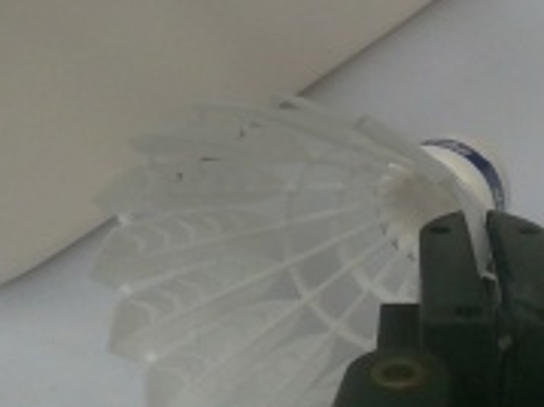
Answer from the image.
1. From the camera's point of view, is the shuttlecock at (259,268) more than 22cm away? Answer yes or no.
No.
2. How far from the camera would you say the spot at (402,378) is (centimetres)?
7.2cm.
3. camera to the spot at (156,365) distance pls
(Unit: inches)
6.3in.
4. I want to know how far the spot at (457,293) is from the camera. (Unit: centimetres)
8.3cm.
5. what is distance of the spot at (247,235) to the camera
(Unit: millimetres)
162mm.
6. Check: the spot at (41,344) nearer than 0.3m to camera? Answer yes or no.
Yes.
